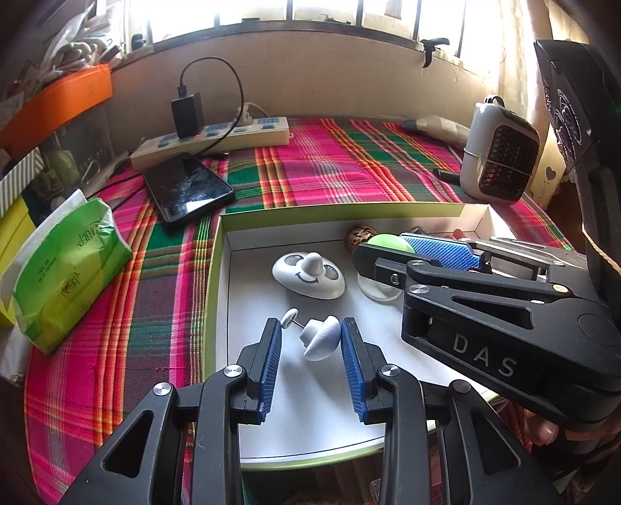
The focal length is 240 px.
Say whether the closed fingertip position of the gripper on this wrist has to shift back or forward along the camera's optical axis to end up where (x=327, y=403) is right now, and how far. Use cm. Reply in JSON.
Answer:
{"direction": "back", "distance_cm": 1.9}

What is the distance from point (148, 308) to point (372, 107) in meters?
0.545

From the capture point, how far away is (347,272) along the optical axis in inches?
6.59

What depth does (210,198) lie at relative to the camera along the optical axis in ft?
0.685

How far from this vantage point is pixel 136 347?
0.122 metres

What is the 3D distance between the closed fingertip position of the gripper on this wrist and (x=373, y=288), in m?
0.053

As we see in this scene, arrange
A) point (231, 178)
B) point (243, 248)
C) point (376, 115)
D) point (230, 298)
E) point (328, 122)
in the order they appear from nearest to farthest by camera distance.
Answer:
point (230, 298), point (243, 248), point (231, 178), point (328, 122), point (376, 115)

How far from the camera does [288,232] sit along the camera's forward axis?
0.172 metres

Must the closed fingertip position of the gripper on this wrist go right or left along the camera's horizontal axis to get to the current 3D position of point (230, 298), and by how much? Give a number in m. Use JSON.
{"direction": "left", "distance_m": 0.052}

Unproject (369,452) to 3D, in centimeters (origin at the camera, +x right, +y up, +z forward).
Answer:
(2.3, -7.1, 6.8)

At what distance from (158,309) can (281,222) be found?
109 millimetres

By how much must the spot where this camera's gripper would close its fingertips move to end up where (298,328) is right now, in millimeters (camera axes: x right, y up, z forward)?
(-7, -3, 9)

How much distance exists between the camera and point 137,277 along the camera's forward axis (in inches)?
6.21

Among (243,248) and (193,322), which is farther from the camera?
(243,248)

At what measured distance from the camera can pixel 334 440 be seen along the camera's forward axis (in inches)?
3.85

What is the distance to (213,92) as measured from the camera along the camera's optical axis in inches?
13.74

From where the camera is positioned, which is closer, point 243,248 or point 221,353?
point 221,353

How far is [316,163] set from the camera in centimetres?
27.6

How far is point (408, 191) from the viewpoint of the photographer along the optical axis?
0.816 feet

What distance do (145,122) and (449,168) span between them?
576mm

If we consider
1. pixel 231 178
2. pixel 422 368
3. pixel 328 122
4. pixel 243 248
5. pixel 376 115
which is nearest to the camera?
pixel 422 368

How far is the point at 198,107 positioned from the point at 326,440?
16.13 inches

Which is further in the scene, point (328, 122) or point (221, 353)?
point (328, 122)

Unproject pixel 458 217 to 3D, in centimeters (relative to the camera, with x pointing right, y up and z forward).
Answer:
(13.8, 4.3, 18.9)

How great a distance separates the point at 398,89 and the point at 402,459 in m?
0.598

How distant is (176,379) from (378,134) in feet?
1.489

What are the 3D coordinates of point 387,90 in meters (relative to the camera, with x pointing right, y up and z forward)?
(0.170, 0.384, 0.406)
